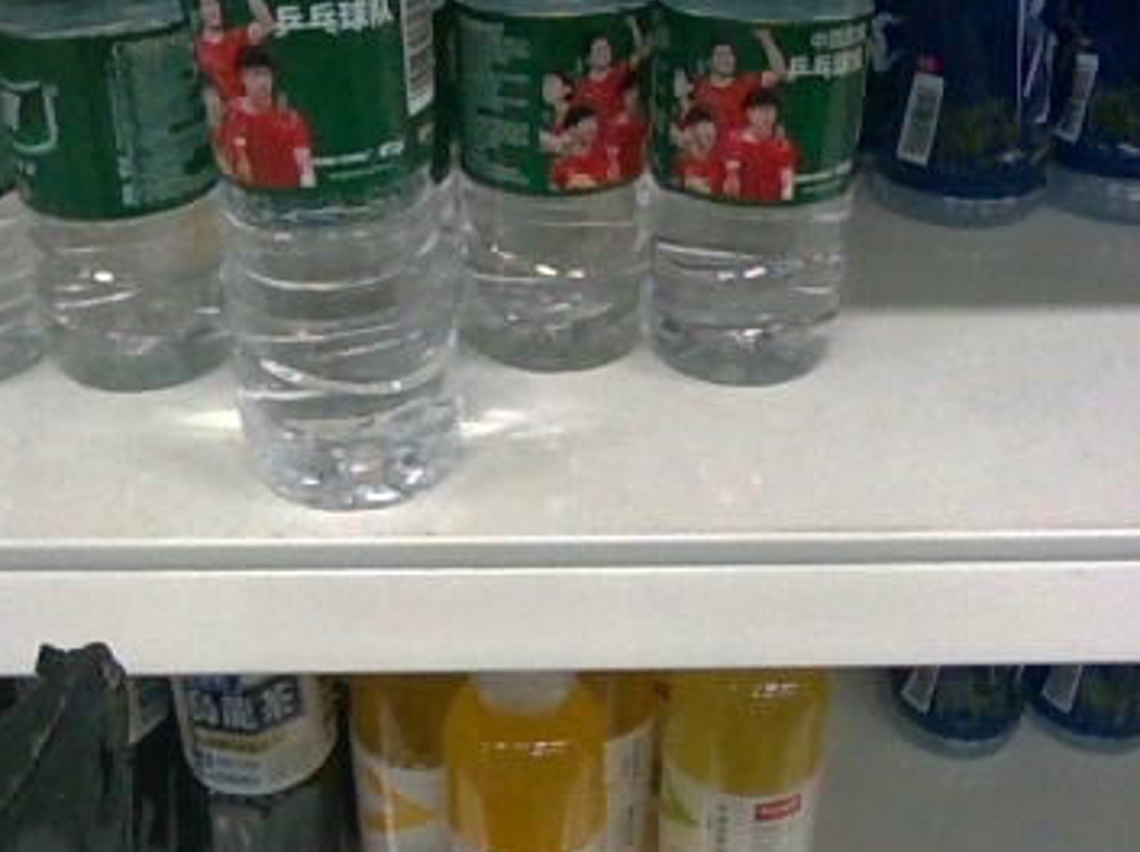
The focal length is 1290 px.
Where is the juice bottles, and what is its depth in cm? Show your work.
Location: (528, 840)
Opposite edges: (453, 847), (605, 847)
Apparent span = 605 - 453 = 152 px
Real span ≈ 6.0 cm
Depth = focal length · real span / apparent span = 1290 · 6.0 / 152 = 50.9 cm
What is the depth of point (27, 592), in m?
0.340
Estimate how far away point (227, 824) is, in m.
0.535
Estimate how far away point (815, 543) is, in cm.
34.9
